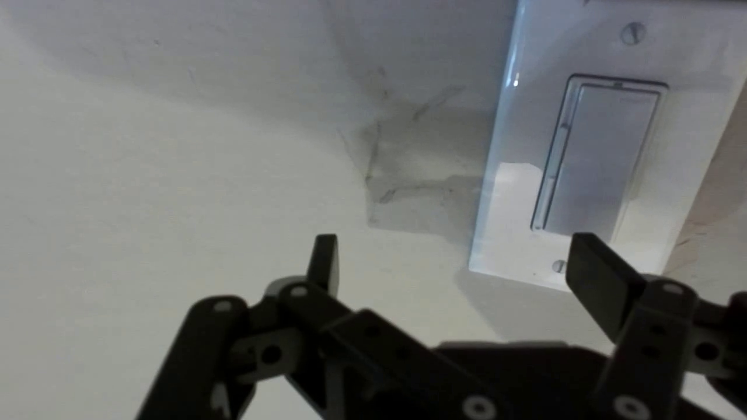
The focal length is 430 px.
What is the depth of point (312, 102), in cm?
19.6
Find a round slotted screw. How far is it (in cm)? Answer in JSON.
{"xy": [632, 32], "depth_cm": 14.7}
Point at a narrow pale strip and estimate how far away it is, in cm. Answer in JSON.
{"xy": [552, 174], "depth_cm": 17.3}
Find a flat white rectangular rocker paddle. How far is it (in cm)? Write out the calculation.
Position in the image: (604, 160)
Edges: (550, 144), (636, 167)
Span in the image = sqrt((636 - 550)**2 + (167 - 144)**2) = 89 px
Real span ~ 3.2 cm
Depth = focal length * real span / span in the image = 430 * 3.2 / 89 = 15.5 cm
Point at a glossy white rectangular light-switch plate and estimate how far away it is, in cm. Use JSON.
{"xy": [677, 146], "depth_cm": 15.7}
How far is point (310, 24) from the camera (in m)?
0.181
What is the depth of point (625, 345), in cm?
8.8
